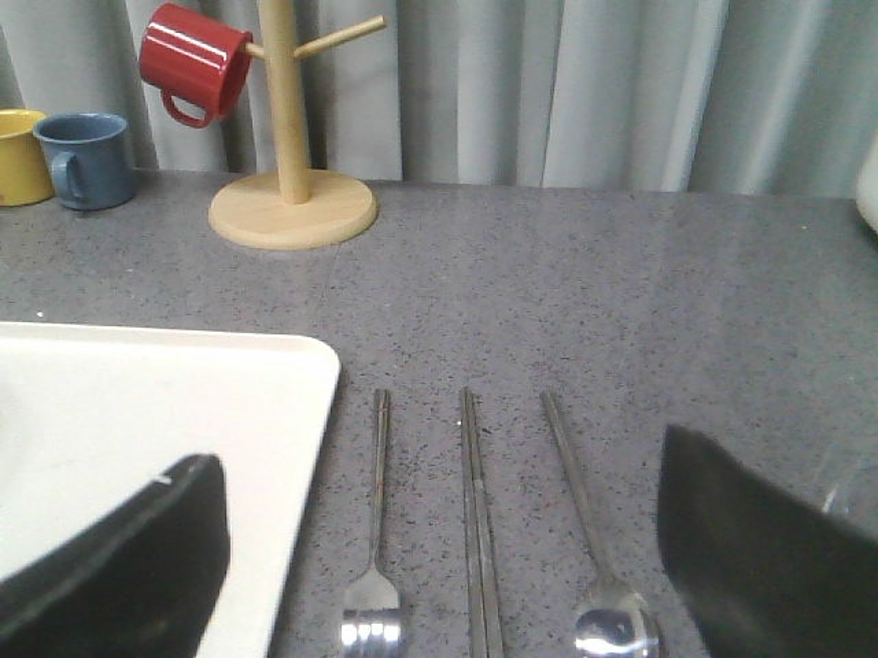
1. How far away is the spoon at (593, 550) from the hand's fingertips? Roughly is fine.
Roughly 24 cm.
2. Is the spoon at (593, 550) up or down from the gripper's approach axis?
Move down.
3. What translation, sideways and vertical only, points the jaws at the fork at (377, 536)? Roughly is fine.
Slide 3 cm left and 15 cm down.
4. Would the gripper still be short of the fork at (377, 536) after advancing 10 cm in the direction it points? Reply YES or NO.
YES.
